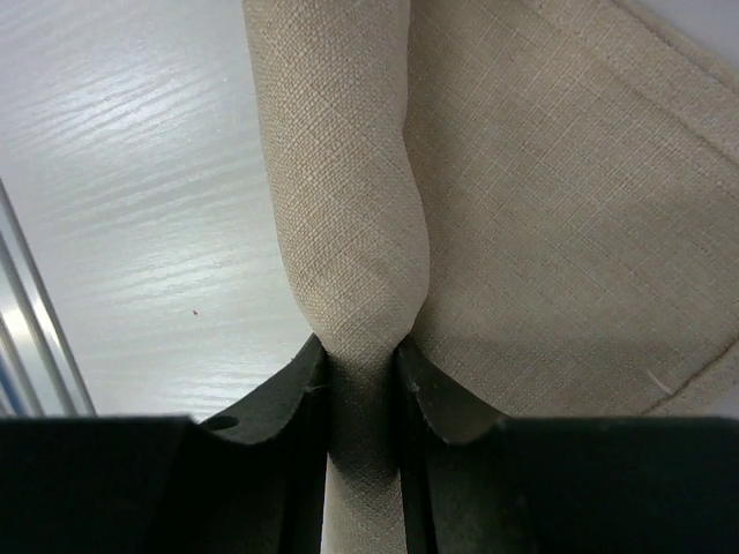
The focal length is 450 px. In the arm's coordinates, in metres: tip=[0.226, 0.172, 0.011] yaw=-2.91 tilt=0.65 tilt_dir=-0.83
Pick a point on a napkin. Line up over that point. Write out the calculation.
Napkin: pixel (554, 219)
Where the gripper would land: (369, 331)
Gap right in the image ~ 0.055 m
Gap up in the image ~ 0.042 m
Image right, in the arm's axes = (cos(yaw), sin(yaw)) = (cos(-2.91), sin(-2.91)) = (-0.973, -0.230)
Image up, in the arm's axes = (-sin(yaw), cos(yaw)) = (0.230, -0.973)
Move = gap right * image right + gap up * image up = 0.055 * (-0.973, -0.230) + 0.042 * (0.230, -0.973) = (-0.044, -0.054) m
Goal = tip + move = (0.226, 0.172) + (-0.044, -0.054) = (0.182, 0.118) m
Length of the move = sqrt((-0.044)**2 + (-0.054)**2) = 0.070 m
Lined up before the move (within 0.02 m)? 0.070 >= 0.02, so no
